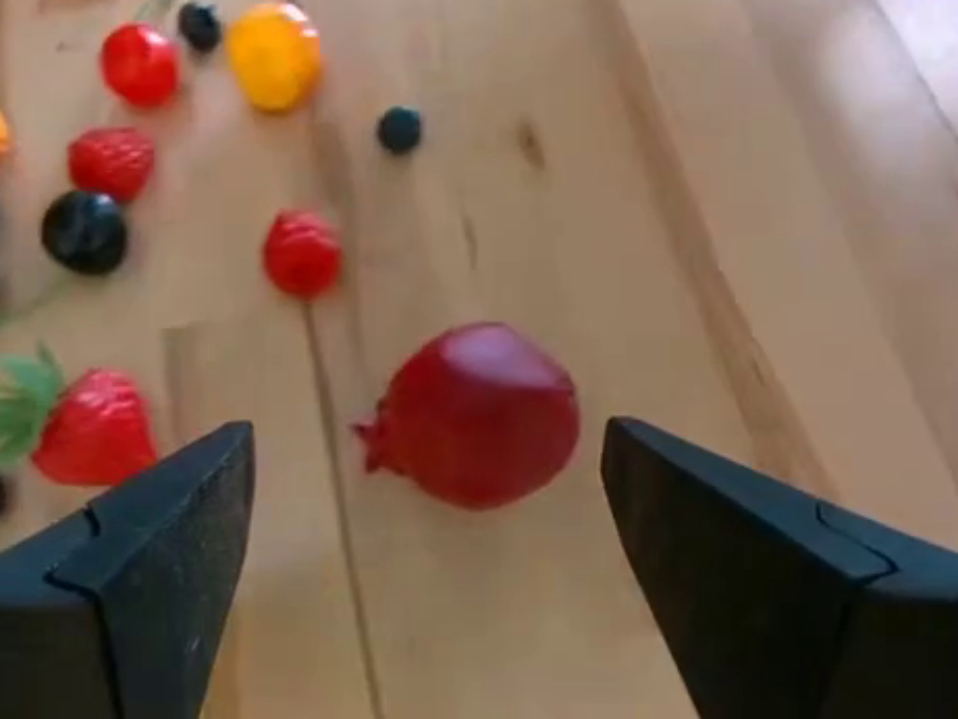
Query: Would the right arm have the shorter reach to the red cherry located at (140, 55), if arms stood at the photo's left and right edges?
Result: no
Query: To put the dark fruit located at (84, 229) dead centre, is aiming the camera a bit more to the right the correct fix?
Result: no
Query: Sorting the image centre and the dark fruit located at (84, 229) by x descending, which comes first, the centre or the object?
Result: the centre
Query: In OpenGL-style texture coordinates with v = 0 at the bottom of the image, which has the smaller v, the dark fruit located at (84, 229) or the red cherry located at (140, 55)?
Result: the dark fruit
